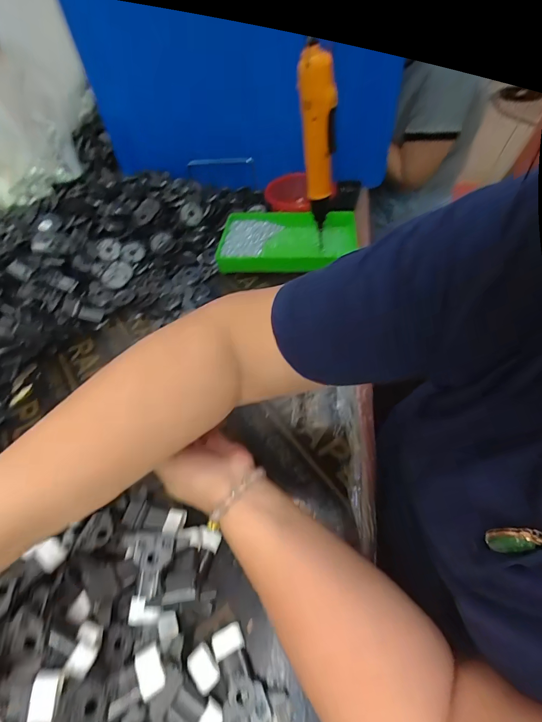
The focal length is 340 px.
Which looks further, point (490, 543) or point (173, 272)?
point (173, 272)

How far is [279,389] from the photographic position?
0.314 m

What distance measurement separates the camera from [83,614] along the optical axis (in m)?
0.290

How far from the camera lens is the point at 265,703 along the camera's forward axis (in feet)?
0.841

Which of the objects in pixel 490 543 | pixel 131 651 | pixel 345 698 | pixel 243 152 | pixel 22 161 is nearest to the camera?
pixel 490 543

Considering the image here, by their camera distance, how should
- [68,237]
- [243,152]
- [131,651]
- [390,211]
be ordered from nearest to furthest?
[131,651]
[68,237]
[243,152]
[390,211]

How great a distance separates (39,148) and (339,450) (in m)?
0.920

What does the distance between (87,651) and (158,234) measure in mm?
606

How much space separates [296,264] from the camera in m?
0.583

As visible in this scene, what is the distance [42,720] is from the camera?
231 mm

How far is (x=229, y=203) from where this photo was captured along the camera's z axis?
0.697 meters

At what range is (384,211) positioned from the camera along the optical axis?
3.267 ft

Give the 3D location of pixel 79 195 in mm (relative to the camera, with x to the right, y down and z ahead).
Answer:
(-354, -306, 630)

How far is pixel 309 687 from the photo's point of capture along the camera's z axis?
0.239 metres

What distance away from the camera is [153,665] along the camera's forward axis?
0.820 feet

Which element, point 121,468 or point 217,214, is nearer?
point 121,468

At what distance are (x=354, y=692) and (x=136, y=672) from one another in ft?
0.507

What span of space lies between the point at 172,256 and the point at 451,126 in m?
0.735

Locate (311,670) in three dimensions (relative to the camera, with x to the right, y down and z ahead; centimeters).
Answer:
(2.8, 22.0, 24.2)

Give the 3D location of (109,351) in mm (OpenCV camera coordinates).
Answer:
(-255, -15, 537)

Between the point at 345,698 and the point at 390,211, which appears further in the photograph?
the point at 390,211

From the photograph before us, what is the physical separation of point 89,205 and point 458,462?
27.45 inches

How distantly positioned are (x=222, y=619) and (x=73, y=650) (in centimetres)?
12.0
